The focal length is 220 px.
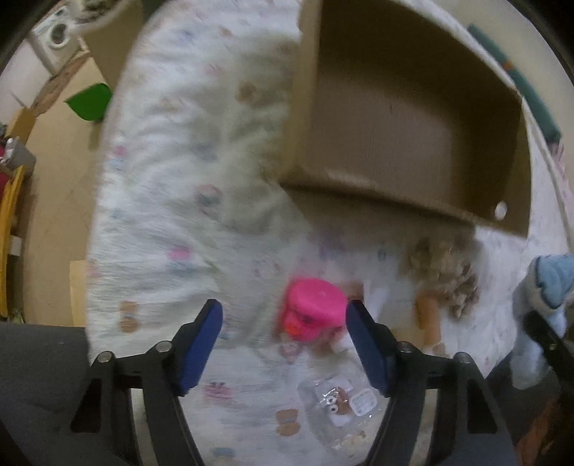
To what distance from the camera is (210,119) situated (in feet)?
0.60

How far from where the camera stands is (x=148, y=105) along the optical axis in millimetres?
158

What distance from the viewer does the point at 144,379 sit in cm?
5.2

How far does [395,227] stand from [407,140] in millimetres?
98

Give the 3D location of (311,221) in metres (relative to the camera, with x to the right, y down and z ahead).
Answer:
(0.022, -0.017, 0.170)

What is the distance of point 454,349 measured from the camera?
166 millimetres

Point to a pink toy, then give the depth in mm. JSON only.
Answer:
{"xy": [312, 308], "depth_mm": 139}

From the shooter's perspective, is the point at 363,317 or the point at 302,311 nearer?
the point at 363,317

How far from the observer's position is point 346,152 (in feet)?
0.61

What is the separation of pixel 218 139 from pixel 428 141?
0.23 meters

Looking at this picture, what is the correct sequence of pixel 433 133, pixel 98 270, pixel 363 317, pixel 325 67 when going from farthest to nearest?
1. pixel 433 133
2. pixel 325 67
3. pixel 98 270
4. pixel 363 317

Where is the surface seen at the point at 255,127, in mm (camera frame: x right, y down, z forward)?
(-26, -108, 186)

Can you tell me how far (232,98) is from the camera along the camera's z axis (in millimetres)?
184

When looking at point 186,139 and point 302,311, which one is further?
point 186,139

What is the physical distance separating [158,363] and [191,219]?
0.12m

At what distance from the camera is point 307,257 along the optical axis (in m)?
0.17

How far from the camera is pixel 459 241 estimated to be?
200 mm

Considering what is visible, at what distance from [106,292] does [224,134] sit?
175 millimetres
